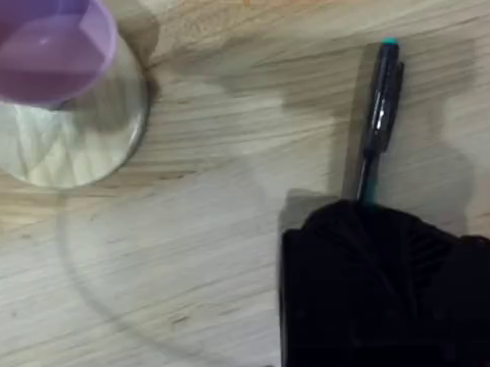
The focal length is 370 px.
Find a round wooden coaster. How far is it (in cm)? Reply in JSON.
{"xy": [61, 147], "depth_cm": 20.4}
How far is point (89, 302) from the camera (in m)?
0.224
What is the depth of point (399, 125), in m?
0.205
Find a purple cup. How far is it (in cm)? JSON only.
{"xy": [36, 45], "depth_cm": 16.4}
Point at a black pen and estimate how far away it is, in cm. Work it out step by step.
Position in the image: (390, 67)
Endpoints: (366, 119), (393, 123)
Apparent size = √((393 − 366)² + (123 − 119)²) = 27 px
Physical size ≈ 1.5 cm
Distance from the camera = focal length × physical size / apparent size = 370 × 1.5 / 27 = 20.6 cm
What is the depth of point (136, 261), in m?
0.220
